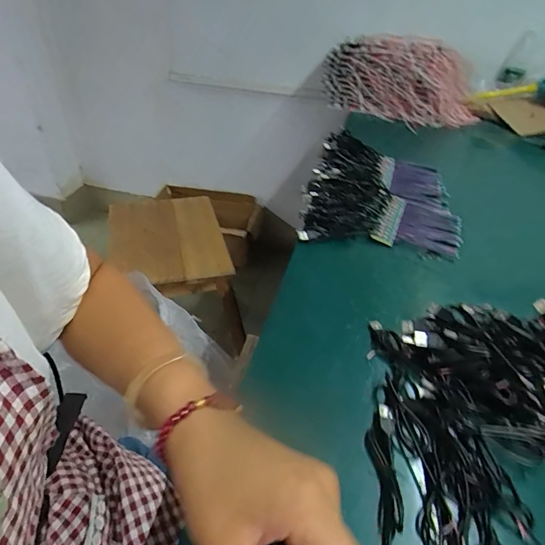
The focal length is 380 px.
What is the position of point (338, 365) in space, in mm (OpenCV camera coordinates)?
(72, 101, 414)

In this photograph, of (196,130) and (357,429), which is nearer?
(357,429)

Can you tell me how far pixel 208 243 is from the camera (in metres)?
0.914

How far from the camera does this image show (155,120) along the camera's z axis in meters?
1.673

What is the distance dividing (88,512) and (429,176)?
78.1 centimetres

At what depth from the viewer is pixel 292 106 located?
128.4cm

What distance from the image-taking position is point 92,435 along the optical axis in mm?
388

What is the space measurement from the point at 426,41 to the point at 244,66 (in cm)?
60.2

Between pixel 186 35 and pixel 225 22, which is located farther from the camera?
pixel 186 35

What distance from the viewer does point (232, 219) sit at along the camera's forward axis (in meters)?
1.601

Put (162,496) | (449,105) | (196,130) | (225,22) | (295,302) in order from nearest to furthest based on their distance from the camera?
1. (162,496)
2. (295,302)
3. (449,105)
4. (225,22)
5. (196,130)

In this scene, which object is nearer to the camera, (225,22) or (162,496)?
(162,496)

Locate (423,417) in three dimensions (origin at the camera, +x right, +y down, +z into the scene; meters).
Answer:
(0.136, 0.130, 0.342)

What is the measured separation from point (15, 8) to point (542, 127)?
6.134ft

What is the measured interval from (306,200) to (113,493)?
459 mm

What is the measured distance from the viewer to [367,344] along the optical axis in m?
0.418

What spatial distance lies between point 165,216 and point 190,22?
0.805 metres

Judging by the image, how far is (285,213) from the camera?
5.985ft

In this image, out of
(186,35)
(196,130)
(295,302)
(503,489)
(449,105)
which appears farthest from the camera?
(196,130)

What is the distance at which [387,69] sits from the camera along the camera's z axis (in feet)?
3.328

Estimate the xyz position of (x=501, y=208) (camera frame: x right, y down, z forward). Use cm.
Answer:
(70.7, -19.9, 117.1)

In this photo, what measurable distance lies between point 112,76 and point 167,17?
0.380m

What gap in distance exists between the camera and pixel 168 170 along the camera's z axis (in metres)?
1.790
